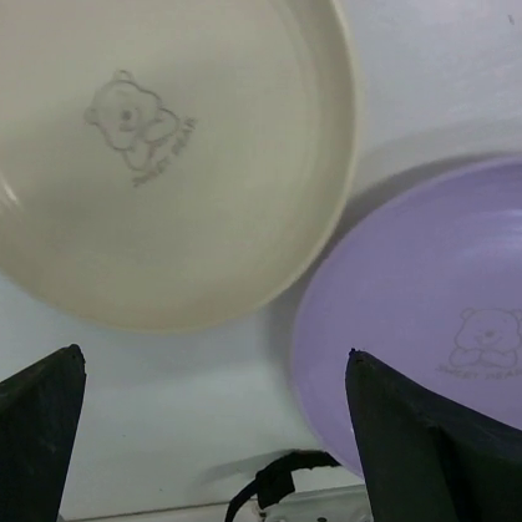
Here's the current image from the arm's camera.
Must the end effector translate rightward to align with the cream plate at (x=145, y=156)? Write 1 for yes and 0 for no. 0
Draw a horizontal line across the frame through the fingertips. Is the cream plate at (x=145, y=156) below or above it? The cream plate at (x=145, y=156) appears above the fingertips in the frame.
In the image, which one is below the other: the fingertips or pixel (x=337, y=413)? Pixel (x=337, y=413) appears below the fingertips in the image.
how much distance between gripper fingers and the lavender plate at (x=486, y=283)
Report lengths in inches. It's 6 in.
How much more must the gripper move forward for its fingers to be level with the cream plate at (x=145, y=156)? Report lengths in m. 0.12 m from the fingertips.
